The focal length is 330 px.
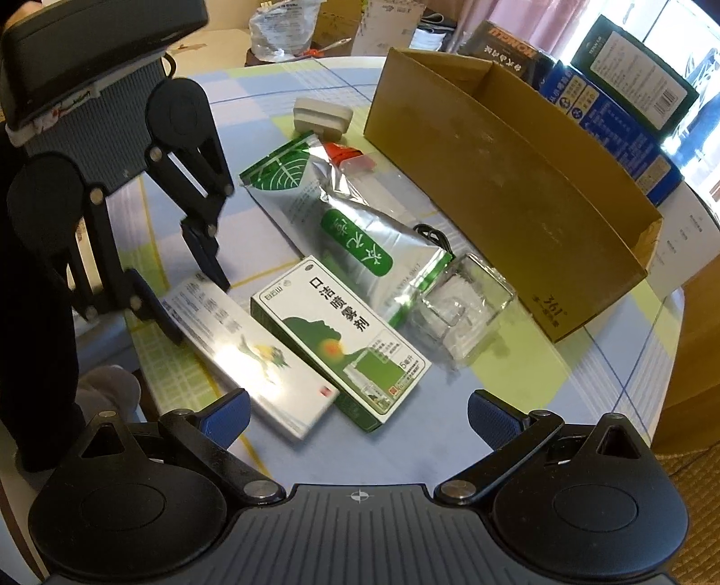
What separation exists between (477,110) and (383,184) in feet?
0.434

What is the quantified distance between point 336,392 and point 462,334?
11.4cm

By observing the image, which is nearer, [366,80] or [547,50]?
[366,80]

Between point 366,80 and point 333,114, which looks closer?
point 333,114

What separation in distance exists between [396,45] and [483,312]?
146.1 centimetres

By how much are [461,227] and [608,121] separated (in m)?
0.364

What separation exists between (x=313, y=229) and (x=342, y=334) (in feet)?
0.295

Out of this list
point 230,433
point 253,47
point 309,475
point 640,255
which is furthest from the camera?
point 253,47

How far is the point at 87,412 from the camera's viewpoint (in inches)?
13.72

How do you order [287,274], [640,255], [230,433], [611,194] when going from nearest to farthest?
[230,433] < [287,274] < [640,255] < [611,194]

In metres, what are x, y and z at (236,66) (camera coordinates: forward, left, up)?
(0.954, 0.457, 0.906)

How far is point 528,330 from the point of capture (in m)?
0.298

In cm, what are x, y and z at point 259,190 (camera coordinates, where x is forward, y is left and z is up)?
(27.8, 8.8, 10.6)

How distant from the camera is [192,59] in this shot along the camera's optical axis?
95.5 cm

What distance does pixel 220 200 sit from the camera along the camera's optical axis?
0.194 m

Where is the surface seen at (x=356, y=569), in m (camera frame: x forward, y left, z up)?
(0.037, 0.000, -0.036)

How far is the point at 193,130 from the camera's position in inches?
6.10

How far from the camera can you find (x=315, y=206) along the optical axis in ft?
0.814

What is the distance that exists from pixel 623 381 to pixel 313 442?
36.1 cm

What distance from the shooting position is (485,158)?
0.269 meters

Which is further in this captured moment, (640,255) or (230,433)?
(640,255)

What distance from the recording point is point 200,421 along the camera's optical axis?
0.092 m

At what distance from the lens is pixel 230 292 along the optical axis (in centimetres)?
23.9
